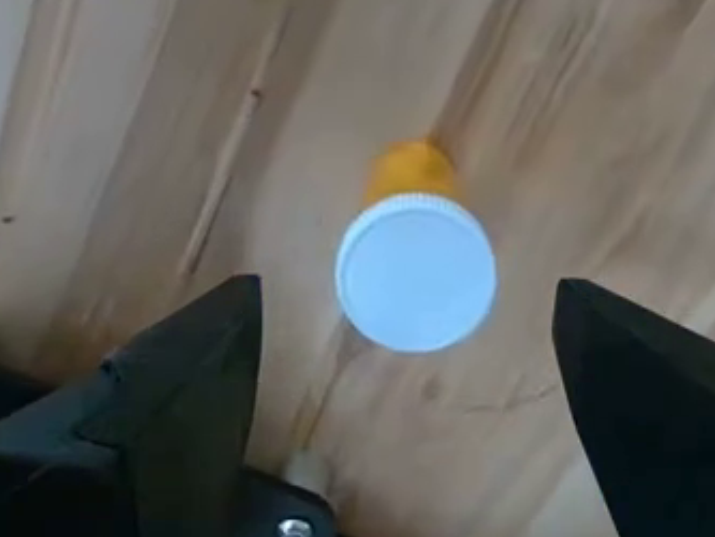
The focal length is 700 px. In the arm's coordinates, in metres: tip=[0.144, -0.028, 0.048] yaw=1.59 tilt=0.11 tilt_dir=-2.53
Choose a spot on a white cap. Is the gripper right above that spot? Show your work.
White cap: pixel (415, 271)
Where the gripper would land: (420, 265)
Gap right in the image ~ -0.001 m
Gap up in the image ~ -0.002 m
Image right, in the arm's axes = (cos(yaw), sin(yaw)) = (cos(1.59), sin(1.59)) = (-0.019, 1.000)
Image up, in the arm's axes = (-sin(yaw), cos(yaw)) = (-1.000, -0.019)
Move = gap right * image right + gap up * image up = -0.001 * (-0.019, 1.000) + (-0.002) * (-1.000, -0.019) = (0.002, -0.001) m
Target = tip + move = (0.144, -0.028) + (0.002, -0.001) = (0.146, -0.029) m
Length of the move = sqrt(0.002**2 + (-0.001)**2) = 0.002 m
Lined up (within 0.02 m)? 0.002 < 0.02, so yes
